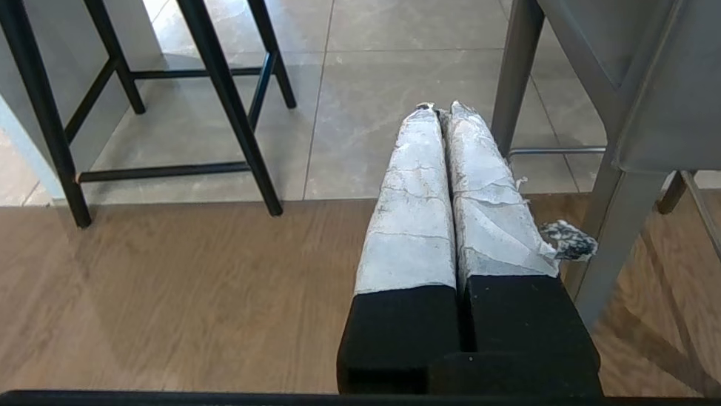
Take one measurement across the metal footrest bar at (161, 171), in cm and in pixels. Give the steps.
True size ≈ 32.1 cm
Edge pixels: (77, 177), (249, 165)
Size in the image = √((249 - 77)² + (177 - 165)²) = 172 px
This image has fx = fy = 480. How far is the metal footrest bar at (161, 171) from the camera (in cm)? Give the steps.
Distance = focal length × true size / size in the image = 480 × 32.1 / 172 = 89.6 cm
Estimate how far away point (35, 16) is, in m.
0.94
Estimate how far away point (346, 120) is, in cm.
121.7
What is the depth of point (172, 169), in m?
0.91
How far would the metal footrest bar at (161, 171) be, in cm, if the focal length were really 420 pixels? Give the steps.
Distance = focal length × true size / size in the image = 420 × 32.1 / 172 = 78.4 cm
